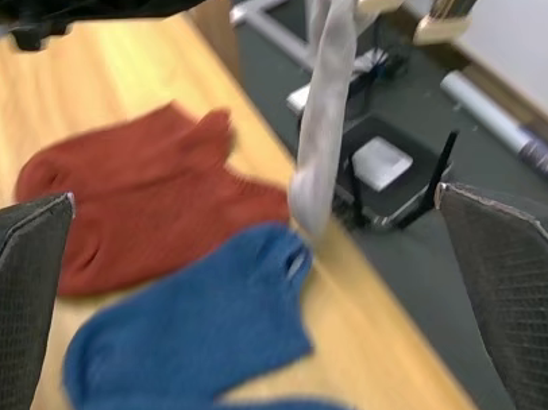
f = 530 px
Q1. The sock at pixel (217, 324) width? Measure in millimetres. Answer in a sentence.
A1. I'd put it at 80 mm.

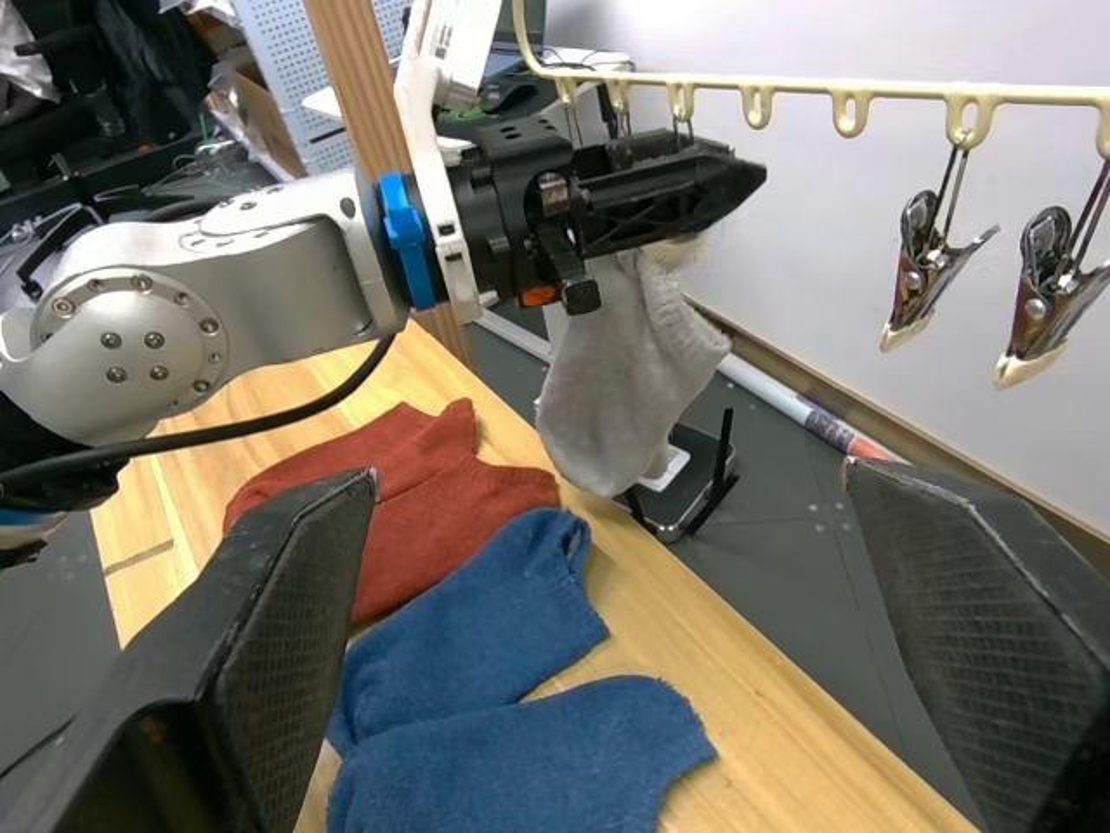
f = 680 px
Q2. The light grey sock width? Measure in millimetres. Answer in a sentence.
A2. I'd put it at 72 mm.

